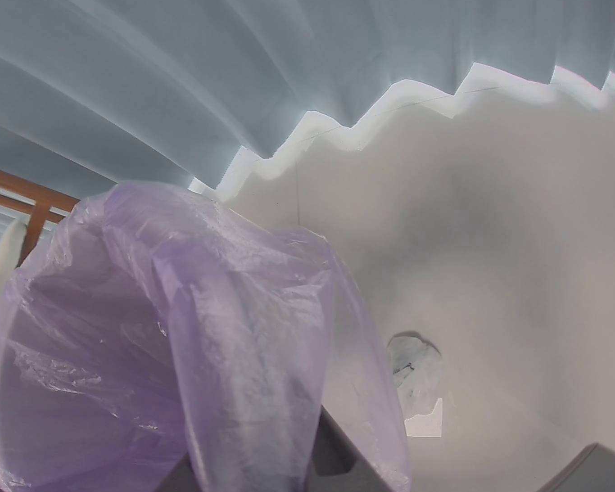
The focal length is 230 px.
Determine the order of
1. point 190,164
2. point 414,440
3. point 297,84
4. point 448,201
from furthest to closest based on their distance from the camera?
1. point 190,164
2. point 297,84
3. point 448,201
4. point 414,440

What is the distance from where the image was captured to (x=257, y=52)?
36.8cm

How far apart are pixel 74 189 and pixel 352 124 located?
78.9 cm

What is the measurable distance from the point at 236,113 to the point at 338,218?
282 millimetres

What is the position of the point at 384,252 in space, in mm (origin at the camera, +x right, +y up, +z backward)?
(128, -9, -388)

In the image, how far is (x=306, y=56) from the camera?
1.098ft

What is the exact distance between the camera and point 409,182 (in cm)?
41.1

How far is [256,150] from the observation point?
19.89 inches

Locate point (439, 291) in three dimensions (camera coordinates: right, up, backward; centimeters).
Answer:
(20.1, -6.5, -33.1)

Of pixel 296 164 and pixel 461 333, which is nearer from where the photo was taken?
pixel 461 333

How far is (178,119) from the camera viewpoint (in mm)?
442

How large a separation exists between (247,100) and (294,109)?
12.8 centimetres

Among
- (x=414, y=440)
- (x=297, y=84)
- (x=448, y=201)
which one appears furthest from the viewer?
(x=297, y=84)

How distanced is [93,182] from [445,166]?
0.905 metres

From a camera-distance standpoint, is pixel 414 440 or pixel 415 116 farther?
pixel 415 116

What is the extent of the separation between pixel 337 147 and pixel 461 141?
252 mm

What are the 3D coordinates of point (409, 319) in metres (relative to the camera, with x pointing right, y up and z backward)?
(0.156, -0.107, -0.335)

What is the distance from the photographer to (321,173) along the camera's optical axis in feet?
1.641

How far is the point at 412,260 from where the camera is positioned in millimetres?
365

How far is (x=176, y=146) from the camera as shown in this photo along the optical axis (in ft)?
1.537

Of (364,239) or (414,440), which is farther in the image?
(364,239)

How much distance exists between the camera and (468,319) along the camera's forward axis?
300 millimetres

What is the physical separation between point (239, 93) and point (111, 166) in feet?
1.342
